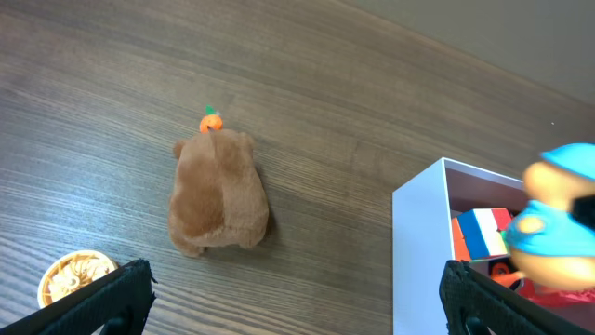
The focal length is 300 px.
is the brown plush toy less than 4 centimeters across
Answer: nope
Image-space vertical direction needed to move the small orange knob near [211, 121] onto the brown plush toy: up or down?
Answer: down
